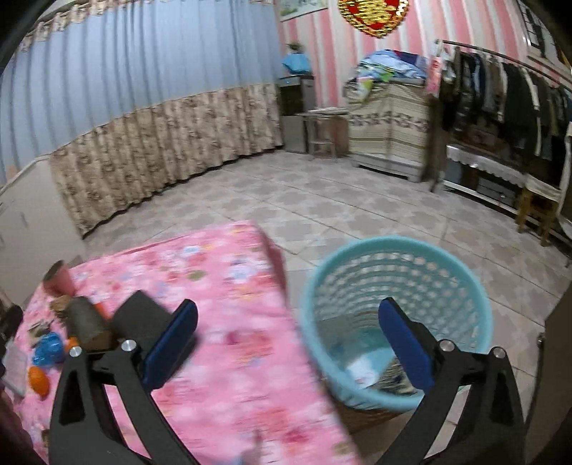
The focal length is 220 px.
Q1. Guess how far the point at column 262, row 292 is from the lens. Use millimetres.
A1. About 289 mm.

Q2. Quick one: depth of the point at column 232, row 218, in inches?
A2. About 57.2 in.

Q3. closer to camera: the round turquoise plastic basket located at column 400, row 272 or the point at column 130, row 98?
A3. The round turquoise plastic basket located at column 400, row 272.

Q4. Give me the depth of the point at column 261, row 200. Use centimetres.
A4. About 161.8 cm.

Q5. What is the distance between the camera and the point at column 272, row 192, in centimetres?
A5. About 172.1 cm.

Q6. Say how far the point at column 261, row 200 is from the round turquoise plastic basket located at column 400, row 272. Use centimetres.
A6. About 138.2 cm.

